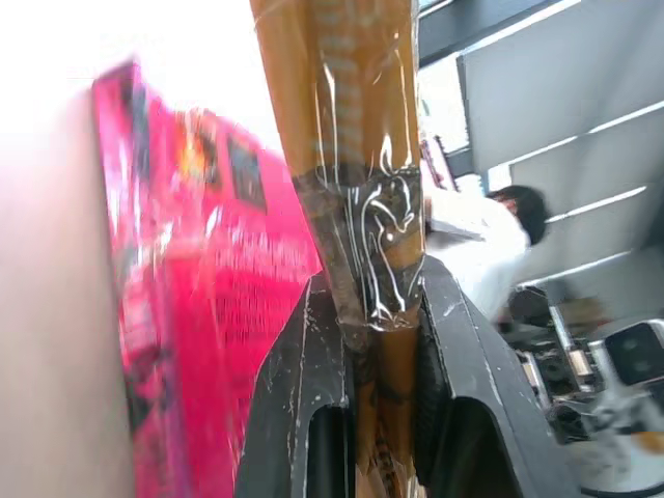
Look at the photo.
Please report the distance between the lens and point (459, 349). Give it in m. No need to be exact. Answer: 0.06 m.
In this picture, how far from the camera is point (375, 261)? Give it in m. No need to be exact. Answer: 0.06 m.
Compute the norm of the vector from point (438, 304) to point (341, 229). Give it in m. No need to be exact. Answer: 0.02 m.
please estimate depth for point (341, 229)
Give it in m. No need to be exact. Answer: 0.06 m.
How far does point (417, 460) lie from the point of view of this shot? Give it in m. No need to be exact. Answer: 0.07 m.
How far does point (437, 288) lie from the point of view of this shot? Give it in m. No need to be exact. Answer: 0.07 m.
